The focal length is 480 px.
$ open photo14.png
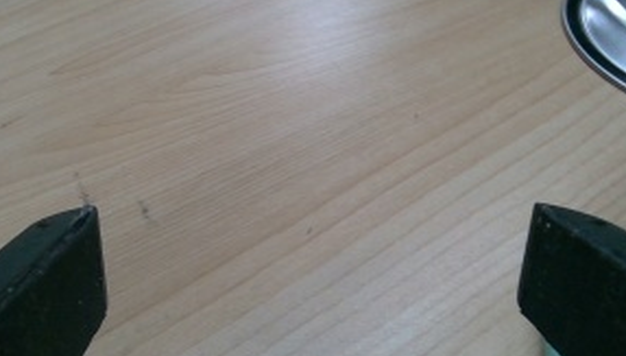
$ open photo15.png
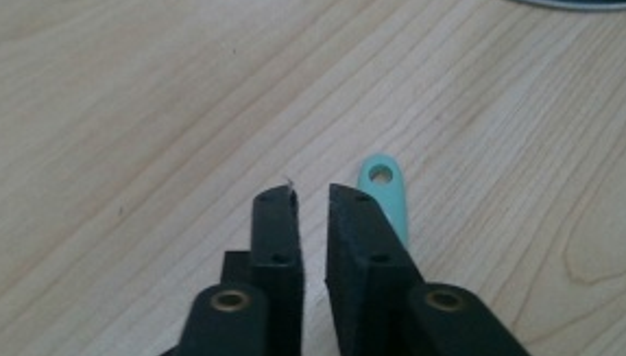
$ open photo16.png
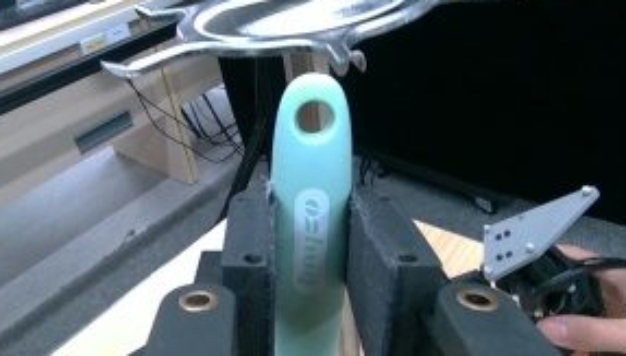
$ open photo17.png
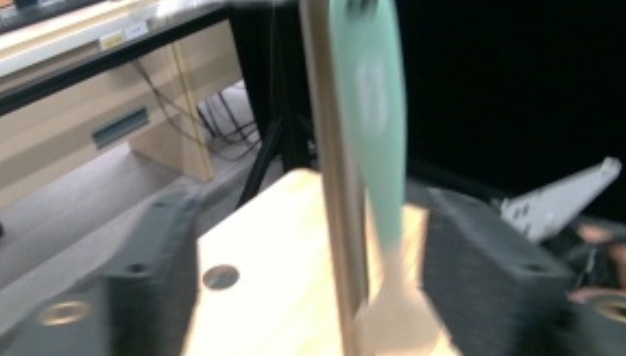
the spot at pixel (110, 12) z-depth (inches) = 59
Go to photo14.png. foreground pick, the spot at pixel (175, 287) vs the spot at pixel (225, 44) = spot at pixel (175, 287)
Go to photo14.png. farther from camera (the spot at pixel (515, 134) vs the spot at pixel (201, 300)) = spot at pixel (515, 134)
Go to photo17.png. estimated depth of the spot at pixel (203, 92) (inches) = 73
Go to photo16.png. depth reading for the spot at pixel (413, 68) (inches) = 60
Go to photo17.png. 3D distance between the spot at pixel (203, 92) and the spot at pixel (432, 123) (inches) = 34
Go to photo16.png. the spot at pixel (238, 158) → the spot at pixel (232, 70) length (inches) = 19
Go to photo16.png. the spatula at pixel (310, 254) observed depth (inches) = 4
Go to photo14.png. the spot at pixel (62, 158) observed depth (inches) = 9
